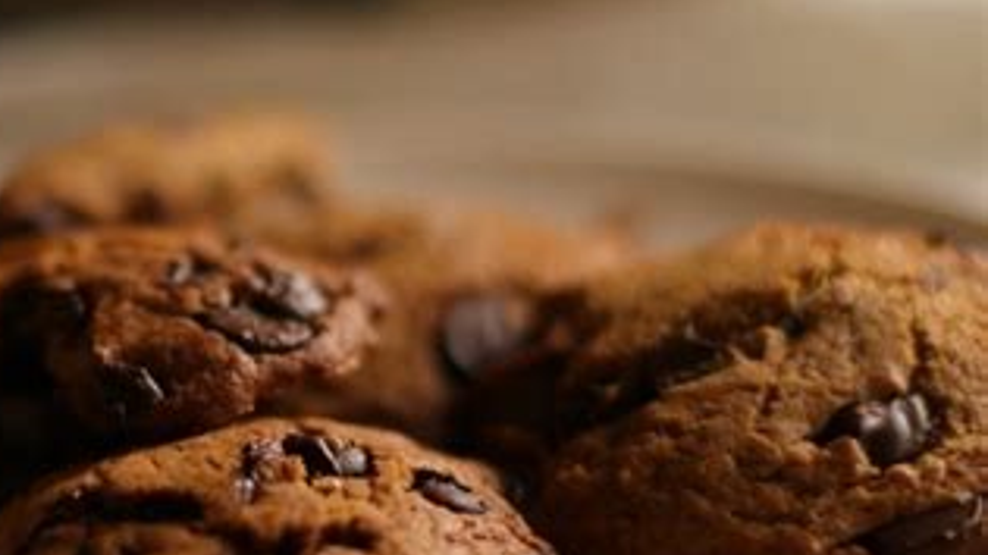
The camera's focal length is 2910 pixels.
The melted chocolate piece @ (258, 330) is how far from the chocolate chunk @ (882, 428)?
1. 26 millimeters
2. 41 millimeters
3. 65 millimeters
4. 16 millimeters
Answer:
3. 65 millimeters
What's the real length of the melted chocolate piece @ (258, 330), longest dimension? Roughly is fine.
Answer:
12 millimeters
Depth reading at the chocolate chunk @ (882, 428)?
1. 568 millimeters
2. 155 millimeters
3. 297 millimeters
Answer:
3. 297 millimeters
Please estimate the real-world length of the chocolate chunk @ (882, 428), taking its longest visible dimension. Roughly is fine.
Answer:
11 millimeters
